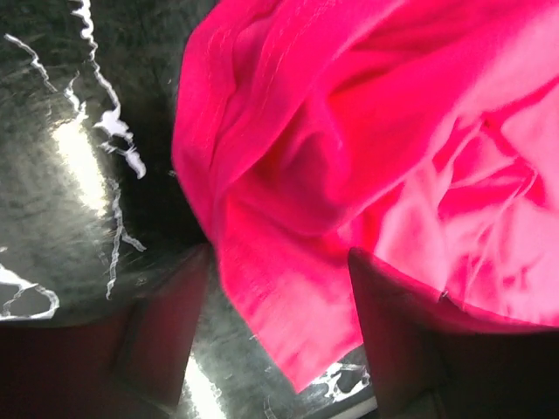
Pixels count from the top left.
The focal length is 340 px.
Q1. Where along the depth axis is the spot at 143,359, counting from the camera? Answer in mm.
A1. 83 mm.

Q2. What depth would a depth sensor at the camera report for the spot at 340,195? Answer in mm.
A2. 114 mm.

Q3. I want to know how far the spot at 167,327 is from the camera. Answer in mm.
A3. 100 mm.

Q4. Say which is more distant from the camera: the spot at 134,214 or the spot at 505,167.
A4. The spot at 505,167.

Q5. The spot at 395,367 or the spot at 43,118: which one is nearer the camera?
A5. The spot at 395,367.

